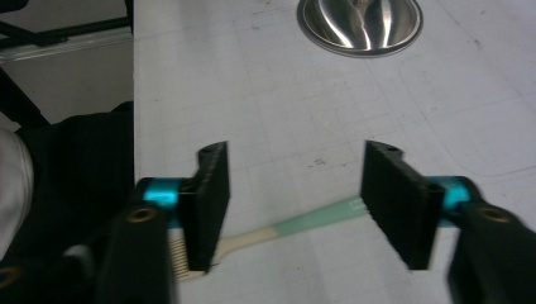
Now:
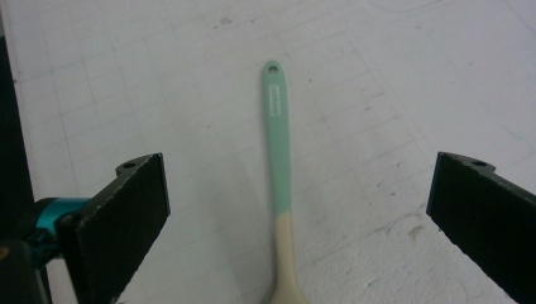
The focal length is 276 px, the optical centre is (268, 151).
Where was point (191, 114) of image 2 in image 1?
[283, 252]
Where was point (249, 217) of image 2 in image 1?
out of view
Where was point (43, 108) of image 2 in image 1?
hidden
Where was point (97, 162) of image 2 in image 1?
[197, 286]
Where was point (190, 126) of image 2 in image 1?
[282, 264]
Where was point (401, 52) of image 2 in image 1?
hidden
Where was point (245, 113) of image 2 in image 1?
[333, 260]
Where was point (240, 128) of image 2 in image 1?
[328, 275]
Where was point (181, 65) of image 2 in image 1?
[277, 199]
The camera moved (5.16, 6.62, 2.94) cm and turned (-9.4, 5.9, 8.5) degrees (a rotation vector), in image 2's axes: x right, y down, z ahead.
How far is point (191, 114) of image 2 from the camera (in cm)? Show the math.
Match in image 1: (283, 252)
Lens distortion: small
Without the rotation = (283, 252) rotated by (9.4, -5.9, -8.5) degrees = (265, 202)
Shift in y = 202 - 114 = 88 px
Pixels from centre = 202 - 151 = 51 px
Depth = (focal length · move down - pixels from centre · move ahead) / shift = (276 · 6.62 - 51 · 2.94) / 88 = (1827.12 - 149.94) / 88 = 1677.18 / 88 = 19.1 cm
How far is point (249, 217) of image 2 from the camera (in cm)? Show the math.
Match in image 1: out of view, so can't triangulate
Depth ≈ 16.8 cm
